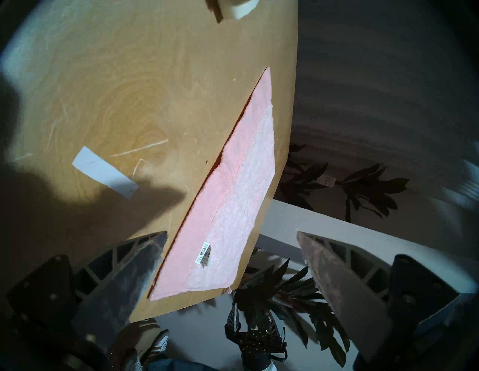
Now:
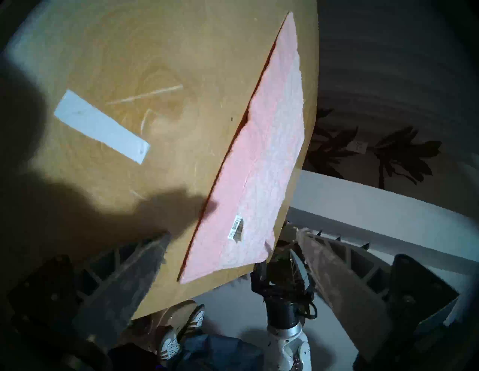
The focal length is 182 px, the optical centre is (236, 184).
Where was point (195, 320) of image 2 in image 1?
[158, 345]
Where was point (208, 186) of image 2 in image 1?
[182, 217]
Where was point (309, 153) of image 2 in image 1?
[281, 184]
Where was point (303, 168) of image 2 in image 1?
[275, 197]
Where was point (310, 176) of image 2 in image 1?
[281, 206]
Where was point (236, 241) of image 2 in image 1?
[203, 265]
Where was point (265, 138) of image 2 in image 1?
[236, 176]
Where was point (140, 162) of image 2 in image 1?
[129, 199]
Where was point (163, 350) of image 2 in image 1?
[126, 370]
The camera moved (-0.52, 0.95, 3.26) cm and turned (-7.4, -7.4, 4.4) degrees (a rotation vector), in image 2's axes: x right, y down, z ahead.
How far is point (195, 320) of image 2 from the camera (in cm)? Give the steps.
In image 1: (158, 345)
Lens distortion: too large to triangulate
Depth by eye ≈ 84.5 cm
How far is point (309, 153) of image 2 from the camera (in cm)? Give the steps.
In image 1: (281, 184)
Lens distortion: small
Without the rotation = (281, 184) rotated by (7.4, 7.4, -4.4) degrees = (306, 155)
Disparity in x = 306 − 309 = -3 px, too small to triangulate
Depth by eye ≈ 131.5 cm
